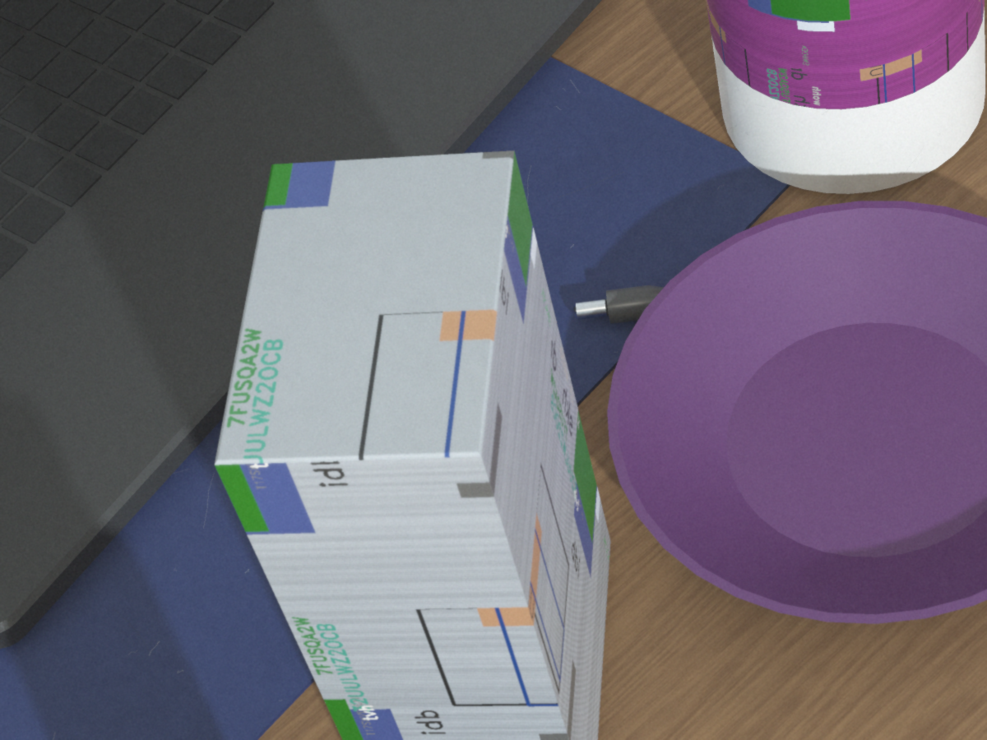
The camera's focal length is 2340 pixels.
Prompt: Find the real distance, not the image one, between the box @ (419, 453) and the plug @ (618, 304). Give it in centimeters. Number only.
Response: 23.8

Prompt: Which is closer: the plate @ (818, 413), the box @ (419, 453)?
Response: box

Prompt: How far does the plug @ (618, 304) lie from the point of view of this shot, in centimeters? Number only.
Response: 74.1

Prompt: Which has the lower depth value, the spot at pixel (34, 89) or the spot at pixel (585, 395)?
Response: spot at pixel (585, 395)

